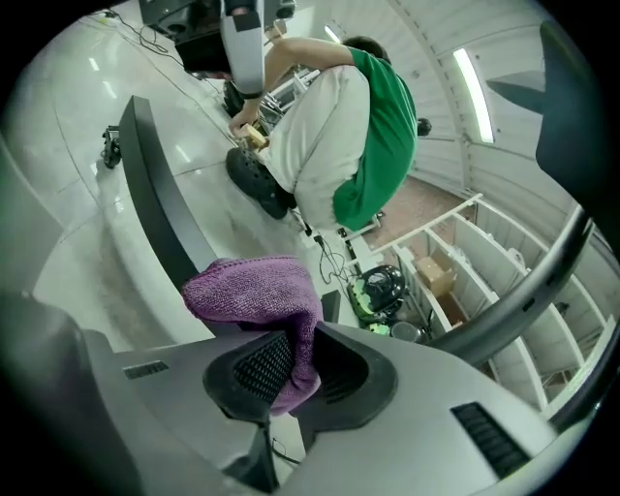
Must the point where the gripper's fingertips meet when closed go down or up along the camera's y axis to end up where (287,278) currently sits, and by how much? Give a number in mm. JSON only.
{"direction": "up", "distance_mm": 34}

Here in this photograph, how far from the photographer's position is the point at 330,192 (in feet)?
1.311

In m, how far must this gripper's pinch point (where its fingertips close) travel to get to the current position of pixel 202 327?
0.168

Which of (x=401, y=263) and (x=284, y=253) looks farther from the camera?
(x=401, y=263)

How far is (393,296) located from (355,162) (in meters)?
0.839

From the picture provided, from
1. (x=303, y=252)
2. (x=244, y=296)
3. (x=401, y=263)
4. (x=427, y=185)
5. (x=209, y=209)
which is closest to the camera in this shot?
(x=244, y=296)

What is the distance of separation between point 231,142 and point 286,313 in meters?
0.697

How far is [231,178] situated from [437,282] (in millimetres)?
1421

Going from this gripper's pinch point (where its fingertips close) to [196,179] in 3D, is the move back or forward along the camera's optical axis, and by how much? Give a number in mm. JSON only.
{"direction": "forward", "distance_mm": 166}

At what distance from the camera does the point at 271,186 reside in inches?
17.64

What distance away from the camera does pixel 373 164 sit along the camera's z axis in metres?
0.375

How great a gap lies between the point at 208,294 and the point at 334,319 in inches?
10.25

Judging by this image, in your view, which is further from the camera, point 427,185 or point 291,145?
point 427,185

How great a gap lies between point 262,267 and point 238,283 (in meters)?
0.018

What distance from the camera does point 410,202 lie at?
2634mm

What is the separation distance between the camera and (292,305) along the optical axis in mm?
89

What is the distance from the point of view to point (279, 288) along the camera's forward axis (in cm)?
9.2

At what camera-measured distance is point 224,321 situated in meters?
0.080

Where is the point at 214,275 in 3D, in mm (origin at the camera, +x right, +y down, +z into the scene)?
(-59, 16, 84)

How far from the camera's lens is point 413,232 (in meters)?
1.421

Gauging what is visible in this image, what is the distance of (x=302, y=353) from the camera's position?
3.69 inches

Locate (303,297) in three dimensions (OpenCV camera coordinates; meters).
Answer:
(-0.003, 0.032, 0.094)

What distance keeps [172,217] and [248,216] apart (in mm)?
321

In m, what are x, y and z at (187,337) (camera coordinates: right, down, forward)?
(-0.161, 0.118, 0.146)

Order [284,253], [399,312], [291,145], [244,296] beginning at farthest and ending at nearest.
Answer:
[399,312] > [284,253] > [291,145] > [244,296]

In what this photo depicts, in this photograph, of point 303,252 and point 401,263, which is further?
point 401,263

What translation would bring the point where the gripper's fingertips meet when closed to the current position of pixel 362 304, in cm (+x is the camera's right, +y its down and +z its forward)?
(37.4, 31.2, 80.5)
